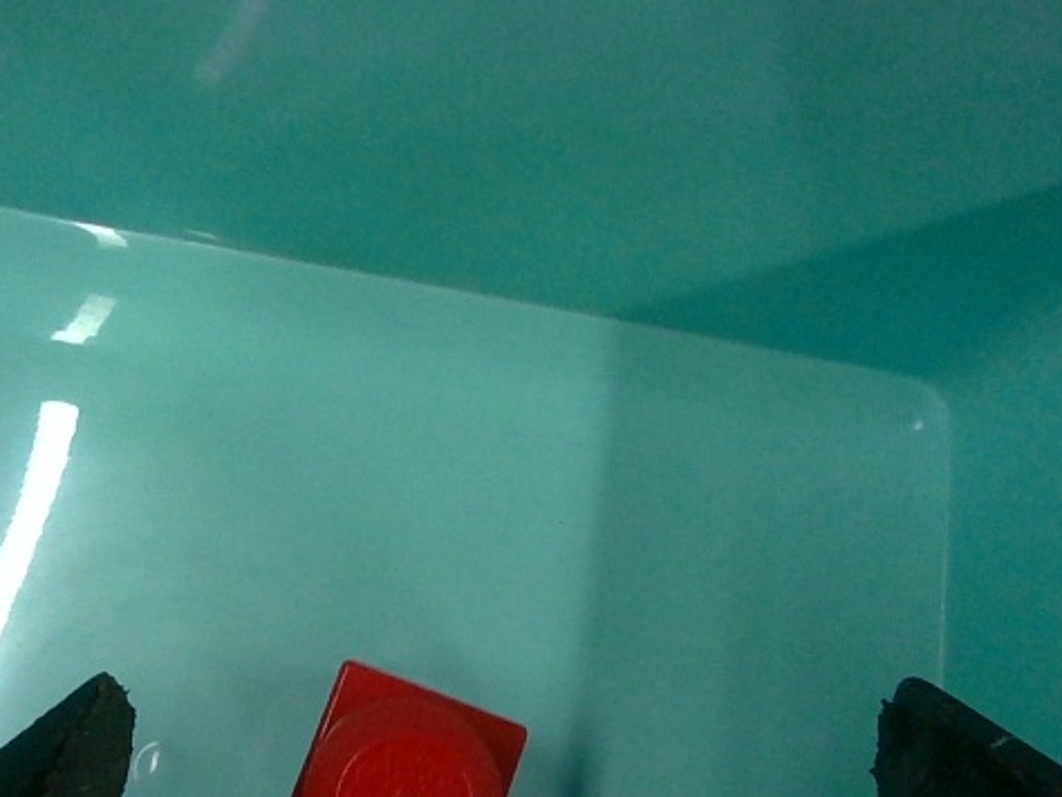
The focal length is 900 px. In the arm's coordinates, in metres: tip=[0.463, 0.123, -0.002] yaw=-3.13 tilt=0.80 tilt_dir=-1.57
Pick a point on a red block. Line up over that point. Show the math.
Red block: at (402, 789)
Where the gripper would land: (475, 700)
Offset right in the picture: about -0.009 m
Offset up in the picture: about -0.012 m
Picture right, in the arm's axes = (cos(yaw), sin(yaw)) = (cos(-3.13), sin(-3.13)) = (-1.000, -0.012)
Picture up, in the arm's axes = (-sin(yaw), cos(yaw)) = (0.012, -1.000)
Move = offset right * picture right + offset up * picture up = -0.009 * (-1.000, -0.012) + (-0.012) * (0.012, -1.000) = (0.009, 0.012) m
New position = tip + move = (0.463, 0.123) + (0.009, 0.012) = (0.472, 0.135) m
Distance to move = sqrt(0.009^2 + 0.012^2) = 0.015 m
Lined up before moving (within 0.02 m)? 0.015 < 0.02, so yes
